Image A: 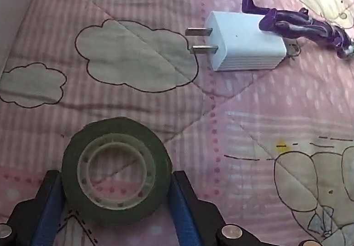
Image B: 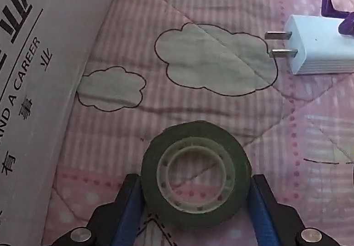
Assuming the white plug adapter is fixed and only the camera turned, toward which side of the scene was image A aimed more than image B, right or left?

right

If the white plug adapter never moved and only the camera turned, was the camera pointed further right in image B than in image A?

no

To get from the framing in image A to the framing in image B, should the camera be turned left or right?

left

